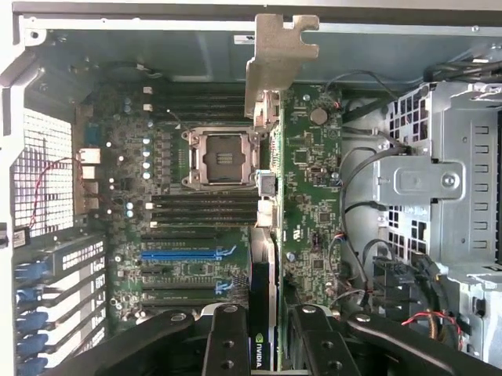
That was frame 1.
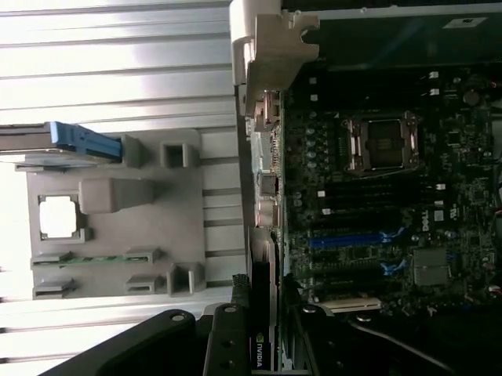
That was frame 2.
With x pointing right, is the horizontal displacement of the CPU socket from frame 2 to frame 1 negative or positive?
negative
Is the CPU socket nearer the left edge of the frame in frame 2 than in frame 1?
no
